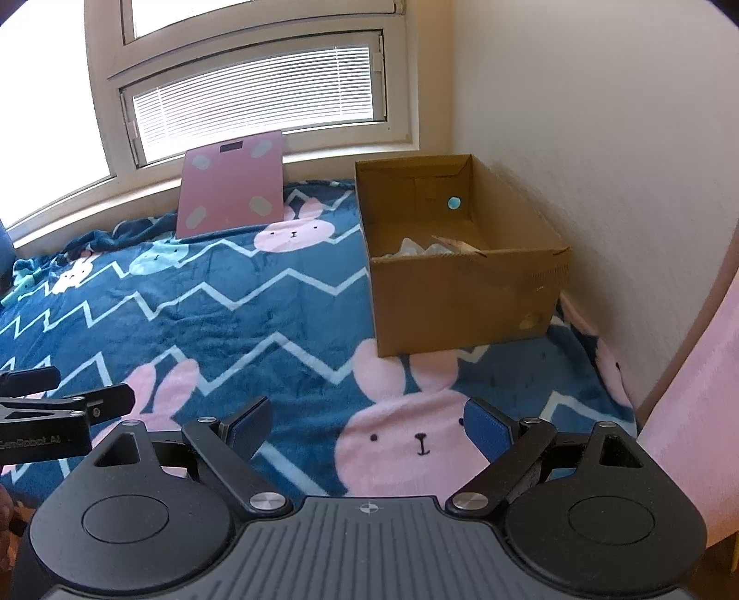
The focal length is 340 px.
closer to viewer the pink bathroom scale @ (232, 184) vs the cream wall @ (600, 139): cream wall
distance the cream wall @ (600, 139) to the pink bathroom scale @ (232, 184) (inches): 28.0
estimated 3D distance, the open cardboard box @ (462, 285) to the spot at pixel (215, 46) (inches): 32.0
